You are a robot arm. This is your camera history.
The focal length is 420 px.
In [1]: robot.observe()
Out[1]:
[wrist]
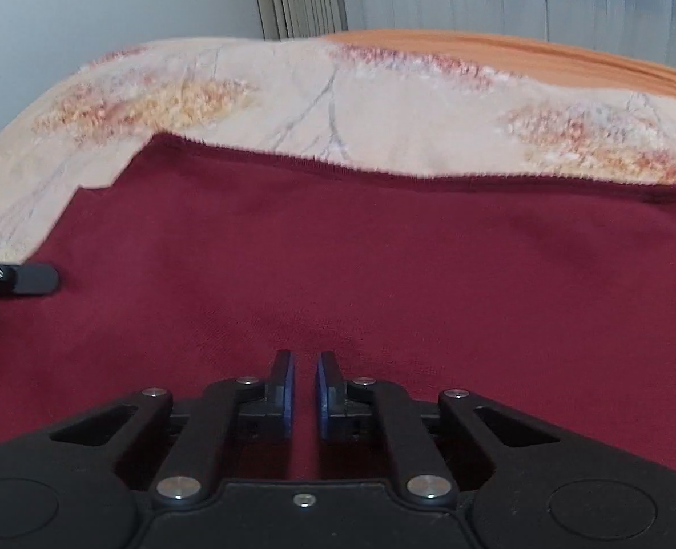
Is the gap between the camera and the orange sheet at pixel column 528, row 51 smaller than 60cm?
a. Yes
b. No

b

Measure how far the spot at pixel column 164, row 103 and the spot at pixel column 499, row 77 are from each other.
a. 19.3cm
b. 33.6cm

b

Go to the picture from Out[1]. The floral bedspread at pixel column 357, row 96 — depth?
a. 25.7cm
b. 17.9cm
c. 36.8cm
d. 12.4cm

c

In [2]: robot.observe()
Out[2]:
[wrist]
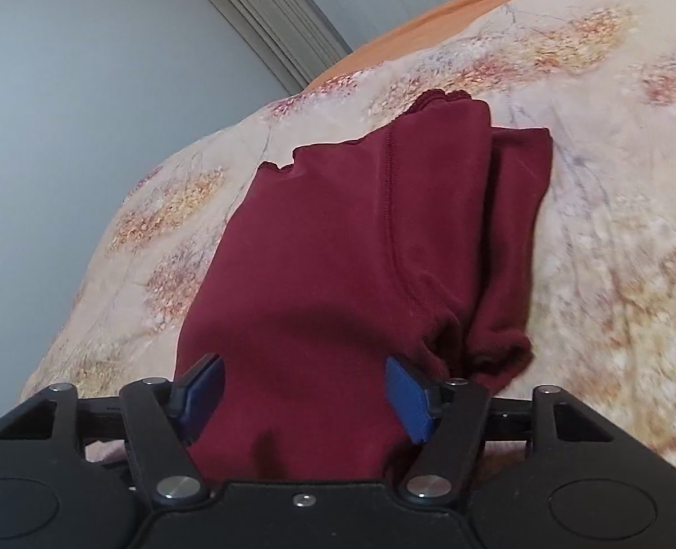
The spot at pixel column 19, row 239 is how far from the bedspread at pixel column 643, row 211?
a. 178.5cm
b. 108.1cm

a

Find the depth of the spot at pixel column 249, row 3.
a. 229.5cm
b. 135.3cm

a

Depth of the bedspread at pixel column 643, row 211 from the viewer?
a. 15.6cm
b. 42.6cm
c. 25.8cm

a

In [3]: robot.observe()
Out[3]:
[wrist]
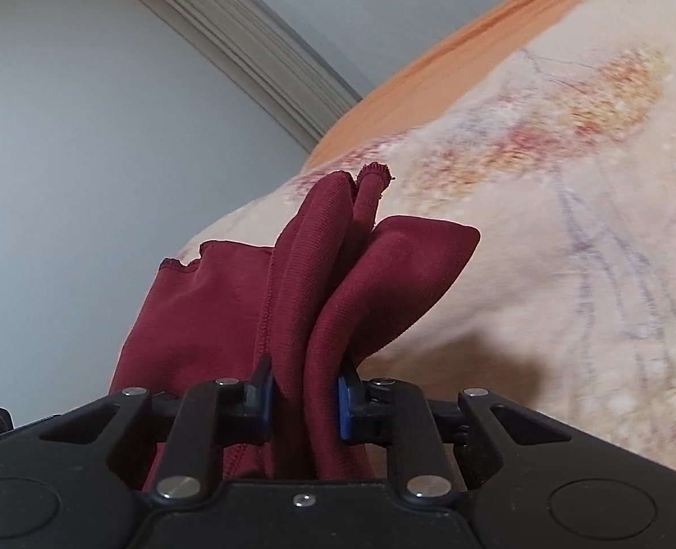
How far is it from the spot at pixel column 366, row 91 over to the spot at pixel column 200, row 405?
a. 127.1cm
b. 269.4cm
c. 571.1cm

b

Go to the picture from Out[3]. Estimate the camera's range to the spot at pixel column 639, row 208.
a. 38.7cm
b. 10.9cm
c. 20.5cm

c

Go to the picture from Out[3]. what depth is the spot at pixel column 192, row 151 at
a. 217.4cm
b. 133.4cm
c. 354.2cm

a

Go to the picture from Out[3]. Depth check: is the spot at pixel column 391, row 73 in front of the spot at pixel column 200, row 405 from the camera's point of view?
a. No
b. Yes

a

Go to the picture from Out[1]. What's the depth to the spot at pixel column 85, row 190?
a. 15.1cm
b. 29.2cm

b

